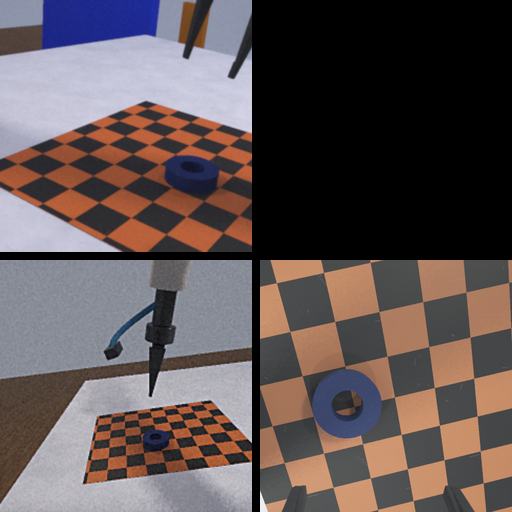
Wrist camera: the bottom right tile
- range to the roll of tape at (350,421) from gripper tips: 0.13 meters
